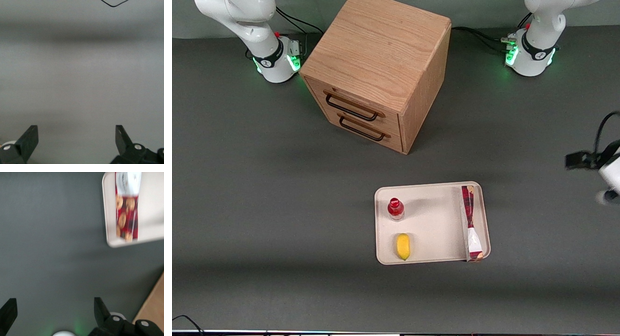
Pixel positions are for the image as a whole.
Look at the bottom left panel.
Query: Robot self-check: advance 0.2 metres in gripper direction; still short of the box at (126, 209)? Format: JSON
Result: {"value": true}
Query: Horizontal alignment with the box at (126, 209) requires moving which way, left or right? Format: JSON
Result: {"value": "right"}
